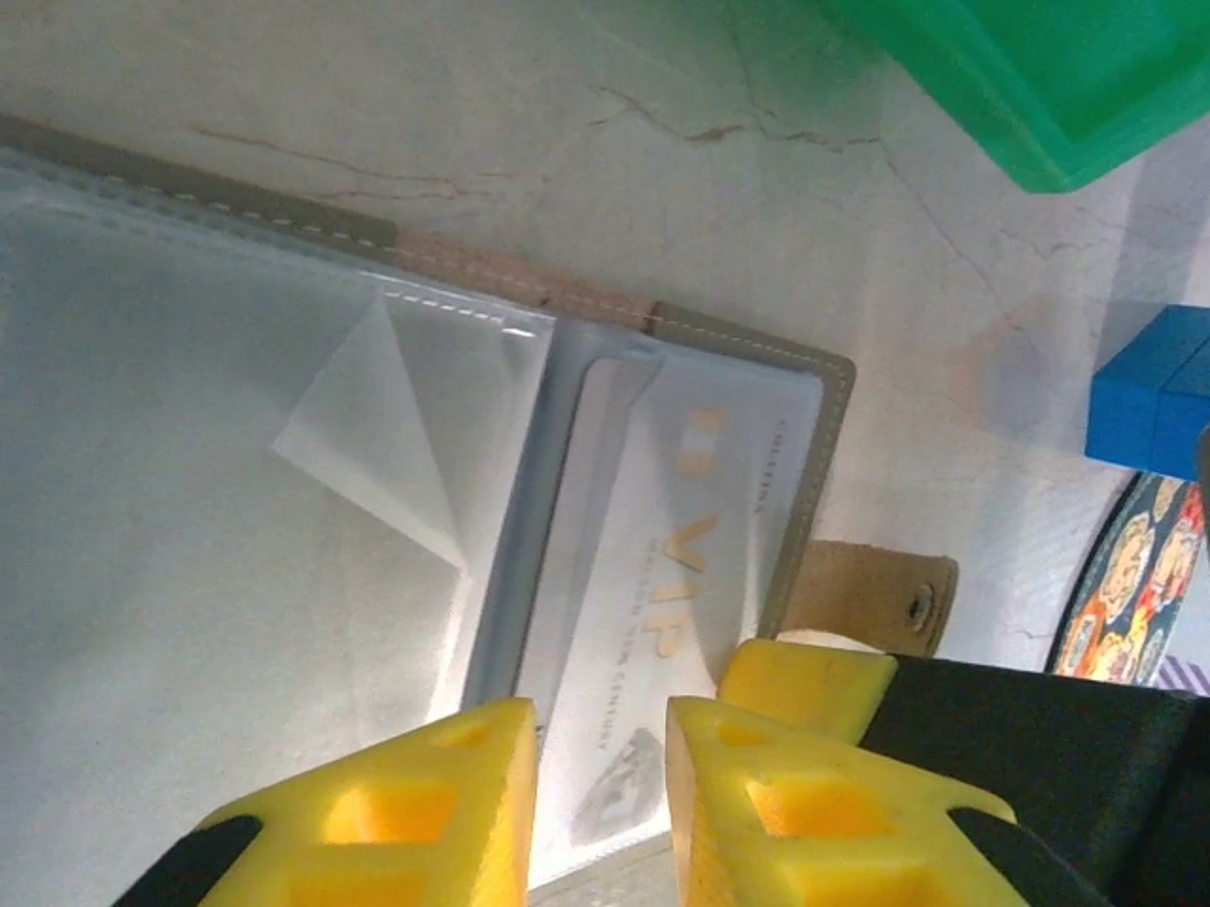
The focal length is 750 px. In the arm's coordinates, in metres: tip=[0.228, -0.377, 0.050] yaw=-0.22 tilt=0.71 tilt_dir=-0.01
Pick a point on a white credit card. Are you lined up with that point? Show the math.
White credit card: pixel (653, 569)
Where the gripper would land if lowered straight down: (474, 639)
Gap right in the picture ≈ 0.032 m
Gap up in the picture ≈ 0.003 m
Picture right, in the arm's axes = (cos(yaw), sin(yaw)) = (cos(-0.22), sin(-0.22)) = (0.976, -0.218)
Picture up, in the arm's axes = (-sin(yaw), cos(yaw)) = (0.218, 0.976)
Move = gap right · picture right + gap up · picture up = 0.032 · (0.976, -0.218) + 0.003 · (0.218, 0.976) = (0.032, -0.004) m
New position = tip + move = (0.228, -0.377) + (0.032, -0.004) = (0.260, -0.381) m
Length of the move = √(0.032² + (-0.004)²) = 0.032 m
Lined up (within 0.02 m)? 0.032 ≥ 0.02, so no
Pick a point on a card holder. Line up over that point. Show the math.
Card holder: pixel (191, 475)
Where the gripper would land if lowered straight down: (474, 639)
Gap right in the picture ≈ -0.034 m
Gap up in the picture ≈ 0.034 m
Picture right, in the arm's axes = (cos(yaw), sin(yaw)) = (cos(-0.22), sin(-0.22)) = (0.976, -0.218)
Picture up, in the arm's axes = (-sin(yaw), cos(yaw)) = (0.218, 0.976)
Move = gap right · picture right + gap up · picture up = -0.034 · (0.976, -0.218) + 0.034 · (0.218, 0.976) = (-0.026, 0.041) m
New position = tip + move = (0.228, -0.377) + (-0.026, 0.041) = (0.202, -0.336) m
Length of the move = √((-0.026)² + 0.041²) = 0.049 m
Lined up already (within 0.02 m)? 0.049 ≥ 0.02, so no
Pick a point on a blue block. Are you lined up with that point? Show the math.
Blue block: pixel (1154, 388)
Where the gripper would land if lowered straight down: (474, 639)
Gap right in the picture ≈ 0.232 m
Gap up in the picture ≈ 0.008 m
Picture right, in the arm's axes = (cos(yaw), sin(yaw)) = (cos(-0.22), sin(-0.22)) = (0.976, -0.218)
Picture up, in the arm's axes = (-sin(yaw), cos(yaw)) = (0.218, 0.976)
Move = gap right · picture right + gap up · picture up = 0.232 · (0.976, -0.218) + 0.008 · (0.218, 0.976) = (0.228, -0.043) m
New position = tip + move = (0.228, -0.377) + (0.228, -0.043) = (0.456, -0.420) m
Length of the move = √(0.228² + (-0.043)²) = 0.232 m
Lined up (within 0.02 m)? 0.232 ≥ 0.02, so no
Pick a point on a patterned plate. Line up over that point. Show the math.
Patterned plate: pixel (1135, 588)
Where the gripper would land if lowered straight down: (474, 639)
Gap right in the picture ≈ 0.335 m
Gap up in the picture ≈ -0.105 m, after correcting for the viewing angle (in raw pixels, the point is above the landing spot)
Picture right, in the arm's axes = (cos(yaw), sin(yaw)) = (cos(-0.22), sin(-0.22)) = (0.976, -0.218)
Picture up, in the arm's axes = (-sin(yaw), cos(yaw)) = (0.218, 0.976)
Move = gap right · picture right + gap up · picture up = 0.335 · (0.976, -0.218) + (-0.105) · (0.218, 0.976) = (0.304, -0.176) m
New position = tip + move = (0.228, -0.377) + (0.304, -0.176) = (0.532, -0.553) m
Length of the move = √(0.304² + (-0.176)²) = 0.351 m
Lined up already (within 0.02 m)? 0.351 ≥ 0.02, so no
